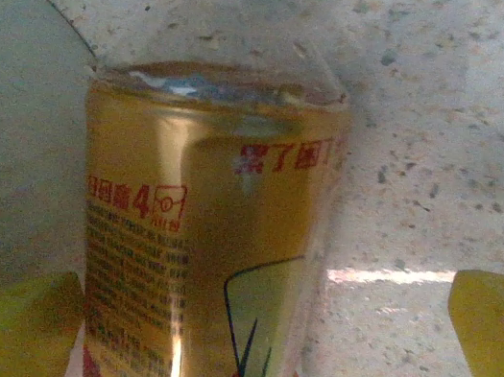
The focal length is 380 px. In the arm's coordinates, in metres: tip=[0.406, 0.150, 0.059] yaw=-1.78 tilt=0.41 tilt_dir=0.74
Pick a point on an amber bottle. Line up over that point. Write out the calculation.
Amber bottle: at (210, 204)
Spot straight below the gripper: (265, 290)
Offset right in the image: about -0.003 m
Offset up in the image: about 0.030 m
Image right, in the arm's axes = (cos(yaw), sin(yaw)) = (cos(-1.78), sin(-1.78)) = (-0.208, -0.978)
Image up, in the arm's axes = (-sin(yaw), cos(yaw)) = (0.978, -0.208)
Move = offset right * image right + offset up * image up = -0.003 * (-0.208, -0.978) + 0.030 * (0.978, -0.208) = (0.030, -0.003) m
New position = tip + move = (0.406, 0.150) + (0.030, -0.003) = (0.436, 0.147) m
Length of the move = sqrt(0.030^2 + (-0.003)^2) = 0.030 m
Lined up before moving (within 0.02 m)? 0.030 >= 0.02, so no
